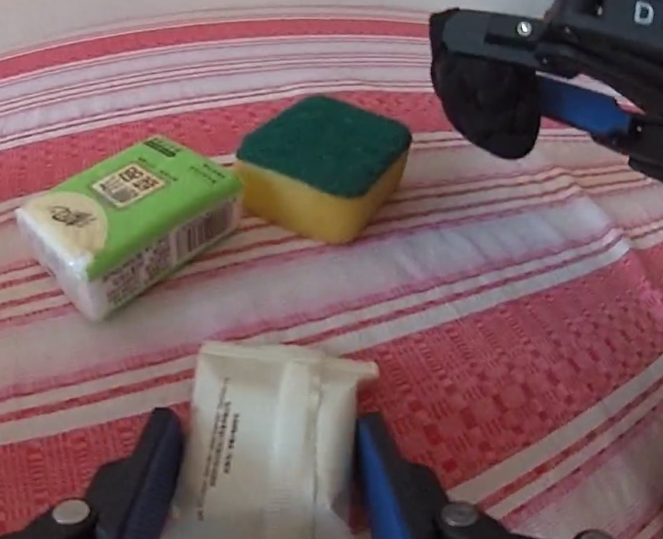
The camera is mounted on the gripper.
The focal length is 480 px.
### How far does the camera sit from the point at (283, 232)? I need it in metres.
0.188

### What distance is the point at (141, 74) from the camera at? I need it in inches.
10.9

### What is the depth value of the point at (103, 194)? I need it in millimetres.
143

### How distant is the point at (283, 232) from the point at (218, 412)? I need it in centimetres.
9.2

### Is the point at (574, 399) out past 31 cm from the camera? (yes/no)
No

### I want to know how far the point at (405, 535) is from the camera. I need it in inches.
2.9

